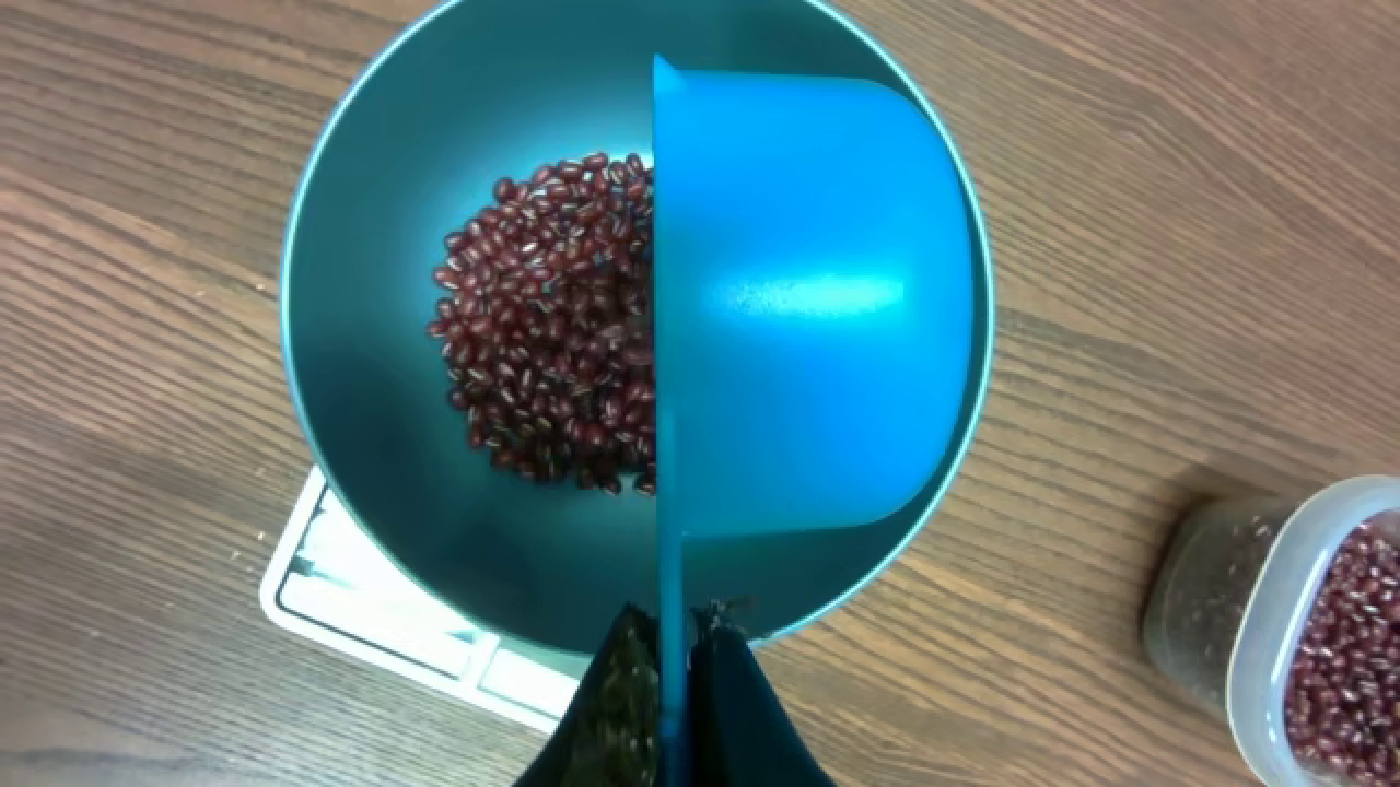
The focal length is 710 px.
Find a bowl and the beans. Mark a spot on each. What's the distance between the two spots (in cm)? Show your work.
Bowl: pixel (362, 287), depth ≈ 18.1 cm
Beans: pixel (550, 318), depth ≈ 21.4 cm
Difference across the image ≈ 4.2 cm
Depth difference = 21.4 - 18.1 = 3.3 cm
Straight-line distance = √(difference across the image² + depth difference²) = √(4.2² + 3.3²) = 5.3 cm
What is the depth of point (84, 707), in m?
0.242
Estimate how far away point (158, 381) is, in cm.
24.2
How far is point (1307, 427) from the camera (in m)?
0.311
